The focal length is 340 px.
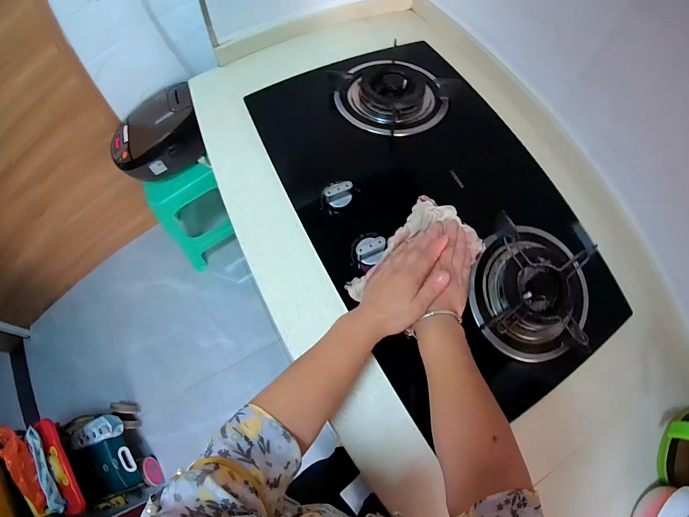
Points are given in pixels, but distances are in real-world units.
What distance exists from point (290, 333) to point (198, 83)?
0.586 metres

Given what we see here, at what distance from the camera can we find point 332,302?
18.39 inches

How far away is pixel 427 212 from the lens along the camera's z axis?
1.576ft

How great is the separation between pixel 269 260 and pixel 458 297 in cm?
27.1

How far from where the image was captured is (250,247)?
0.506 meters

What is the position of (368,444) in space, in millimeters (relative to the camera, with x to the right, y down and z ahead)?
(24, 244, 404)

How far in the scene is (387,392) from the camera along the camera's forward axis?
1.385ft

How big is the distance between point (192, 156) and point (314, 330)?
2.729 feet

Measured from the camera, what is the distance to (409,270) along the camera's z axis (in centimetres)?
41.5

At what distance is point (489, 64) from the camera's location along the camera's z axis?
1.942ft

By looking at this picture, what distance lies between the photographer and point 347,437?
1.354 ft

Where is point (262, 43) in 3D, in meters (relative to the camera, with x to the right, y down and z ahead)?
(-0.208, -0.487, 0.656)

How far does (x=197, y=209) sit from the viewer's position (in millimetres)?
1450

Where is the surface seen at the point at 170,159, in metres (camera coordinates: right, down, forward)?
(-0.592, -0.332, 1.006)

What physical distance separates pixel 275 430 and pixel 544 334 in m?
0.399

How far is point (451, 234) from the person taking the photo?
471mm
